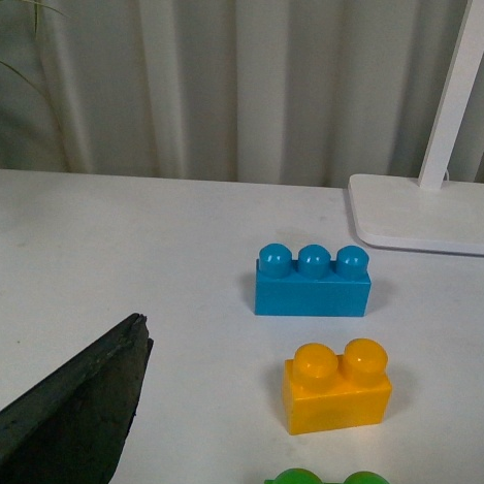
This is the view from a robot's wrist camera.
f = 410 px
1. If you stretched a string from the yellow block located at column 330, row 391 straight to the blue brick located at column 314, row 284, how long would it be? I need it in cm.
10.8 centimeters
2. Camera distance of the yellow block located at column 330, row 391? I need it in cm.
24.7 centimeters
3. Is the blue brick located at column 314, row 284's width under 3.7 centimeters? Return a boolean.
False
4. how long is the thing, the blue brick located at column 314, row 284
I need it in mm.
94 millimeters
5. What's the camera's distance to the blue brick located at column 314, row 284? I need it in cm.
33.7 centimeters
